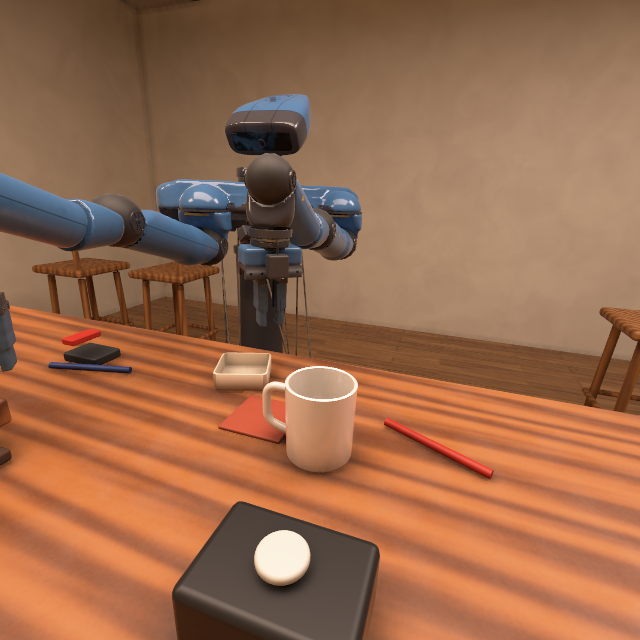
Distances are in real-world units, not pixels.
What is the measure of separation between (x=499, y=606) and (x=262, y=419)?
337mm

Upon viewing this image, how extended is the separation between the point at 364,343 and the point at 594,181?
2.252 m

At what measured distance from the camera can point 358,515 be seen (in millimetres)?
383

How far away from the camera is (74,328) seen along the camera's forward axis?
2.854 ft

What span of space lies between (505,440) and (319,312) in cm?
354.6

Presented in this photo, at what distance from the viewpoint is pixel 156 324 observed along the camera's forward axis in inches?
144.64

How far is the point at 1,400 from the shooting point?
44.0 cm

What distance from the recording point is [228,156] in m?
3.866

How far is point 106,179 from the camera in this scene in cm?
367.6

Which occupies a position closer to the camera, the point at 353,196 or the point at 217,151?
the point at 353,196

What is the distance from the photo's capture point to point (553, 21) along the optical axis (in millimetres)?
2731

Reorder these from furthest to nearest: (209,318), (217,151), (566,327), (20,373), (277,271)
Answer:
(217,151) → (566,327) → (209,318) → (20,373) → (277,271)

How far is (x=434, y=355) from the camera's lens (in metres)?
3.166

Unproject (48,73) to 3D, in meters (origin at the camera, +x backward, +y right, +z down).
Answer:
(-3.043, -2.243, -2.036)

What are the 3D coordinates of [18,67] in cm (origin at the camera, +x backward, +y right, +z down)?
(-283.6, -232.1, -194.4)

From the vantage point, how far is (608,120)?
2790 mm

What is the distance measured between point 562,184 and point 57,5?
4.400 metres

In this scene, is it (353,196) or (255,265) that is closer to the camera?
(255,265)

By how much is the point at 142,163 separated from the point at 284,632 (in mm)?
4712

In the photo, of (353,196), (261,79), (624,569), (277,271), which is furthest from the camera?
(261,79)

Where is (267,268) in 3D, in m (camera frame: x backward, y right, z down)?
(-0.573, -0.082, -0.080)

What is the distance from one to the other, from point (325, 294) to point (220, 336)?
3.930 ft

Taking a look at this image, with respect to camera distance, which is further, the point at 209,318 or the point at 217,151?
the point at 217,151
